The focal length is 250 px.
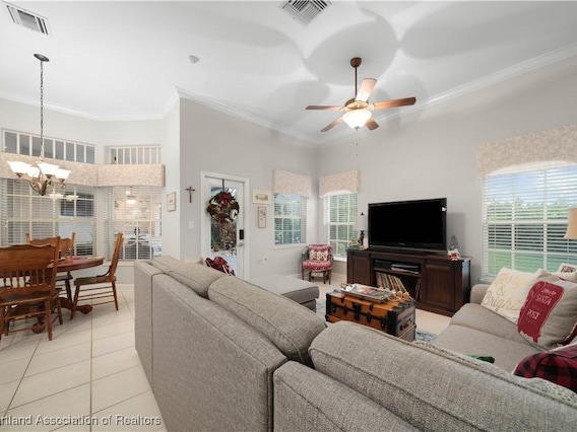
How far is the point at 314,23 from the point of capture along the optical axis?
2483 millimetres

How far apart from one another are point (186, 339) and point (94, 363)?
1794 mm

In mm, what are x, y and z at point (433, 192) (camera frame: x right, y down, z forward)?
(2291, -377, 3825)

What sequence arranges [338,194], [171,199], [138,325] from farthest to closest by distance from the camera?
1. [338,194]
2. [171,199]
3. [138,325]

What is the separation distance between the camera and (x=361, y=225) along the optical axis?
15.5 feet

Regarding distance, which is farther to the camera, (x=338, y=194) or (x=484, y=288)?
(x=338, y=194)

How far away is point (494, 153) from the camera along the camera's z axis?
3.17 meters

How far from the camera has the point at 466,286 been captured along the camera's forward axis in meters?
3.21

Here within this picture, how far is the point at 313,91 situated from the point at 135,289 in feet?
11.1

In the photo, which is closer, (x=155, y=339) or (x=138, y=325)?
(x=155, y=339)

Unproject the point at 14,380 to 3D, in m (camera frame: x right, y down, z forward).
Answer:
(-2.06, 1.24, 1.99)

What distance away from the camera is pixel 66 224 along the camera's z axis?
4.39 metres

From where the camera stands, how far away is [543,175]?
9.38ft

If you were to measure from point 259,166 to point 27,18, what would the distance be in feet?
10.4

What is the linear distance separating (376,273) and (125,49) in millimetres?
4504

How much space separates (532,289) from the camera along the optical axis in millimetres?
1628

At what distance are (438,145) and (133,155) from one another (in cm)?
529

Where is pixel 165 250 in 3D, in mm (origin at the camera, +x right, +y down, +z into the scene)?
(-2123, 607, 4453)

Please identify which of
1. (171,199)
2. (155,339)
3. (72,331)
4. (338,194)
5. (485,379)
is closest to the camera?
(485,379)

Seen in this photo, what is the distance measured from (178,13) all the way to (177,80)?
124cm

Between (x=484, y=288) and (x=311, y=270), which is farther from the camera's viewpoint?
(x=311, y=270)

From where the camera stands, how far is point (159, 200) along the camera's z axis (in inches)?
184

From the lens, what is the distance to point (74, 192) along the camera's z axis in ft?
14.5
